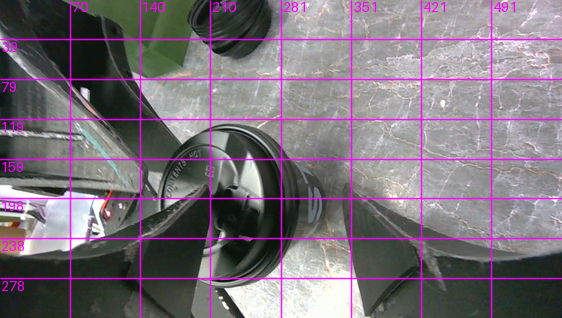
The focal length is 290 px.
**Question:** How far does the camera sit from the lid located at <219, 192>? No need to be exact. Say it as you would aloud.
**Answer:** Fifteen centimetres.

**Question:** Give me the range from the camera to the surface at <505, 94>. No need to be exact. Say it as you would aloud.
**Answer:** Seventeen centimetres.

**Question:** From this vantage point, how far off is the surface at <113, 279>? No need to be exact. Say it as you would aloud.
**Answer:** Six centimetres.

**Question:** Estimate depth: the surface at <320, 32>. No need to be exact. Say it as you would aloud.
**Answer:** Twenty-eight centimetres.

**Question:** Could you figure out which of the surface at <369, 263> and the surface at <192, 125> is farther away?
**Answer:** The surface at <192, 125>.

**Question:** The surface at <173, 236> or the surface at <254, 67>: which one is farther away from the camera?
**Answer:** The surface at <254, 67>.

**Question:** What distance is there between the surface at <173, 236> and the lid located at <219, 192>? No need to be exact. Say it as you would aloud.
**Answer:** Five centimetres.

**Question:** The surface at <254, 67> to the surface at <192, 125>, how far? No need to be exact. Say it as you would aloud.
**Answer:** Twelve centimetres.

